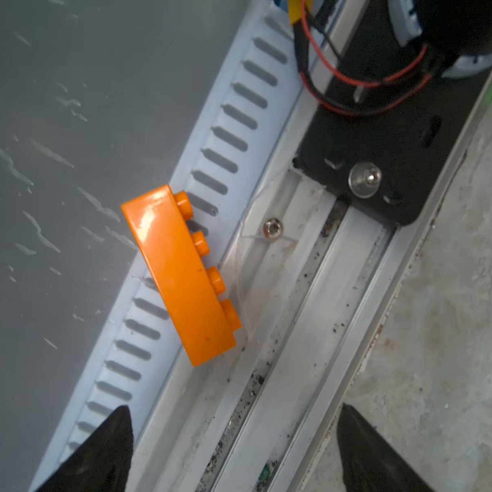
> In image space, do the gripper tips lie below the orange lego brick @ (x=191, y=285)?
Yes
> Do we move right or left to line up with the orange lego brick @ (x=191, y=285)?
Left
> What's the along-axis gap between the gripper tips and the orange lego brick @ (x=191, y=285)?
Approximately 2.8 cm
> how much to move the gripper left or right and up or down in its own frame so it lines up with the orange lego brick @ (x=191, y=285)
Left 1.6 cm, up 3.2 cm
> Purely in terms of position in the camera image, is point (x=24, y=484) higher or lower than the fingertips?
Lower
